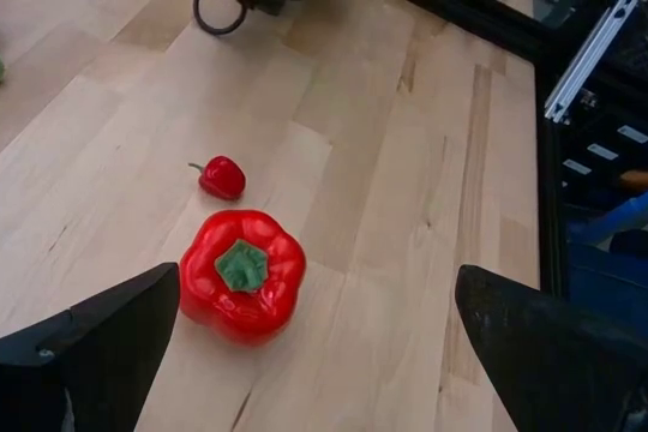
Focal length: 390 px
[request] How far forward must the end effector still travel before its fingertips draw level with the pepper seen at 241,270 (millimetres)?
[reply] about 94 millimeters
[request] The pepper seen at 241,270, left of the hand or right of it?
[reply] left
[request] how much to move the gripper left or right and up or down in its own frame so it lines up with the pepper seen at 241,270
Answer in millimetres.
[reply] left: 29 millimeters, then down: 43 millimeters
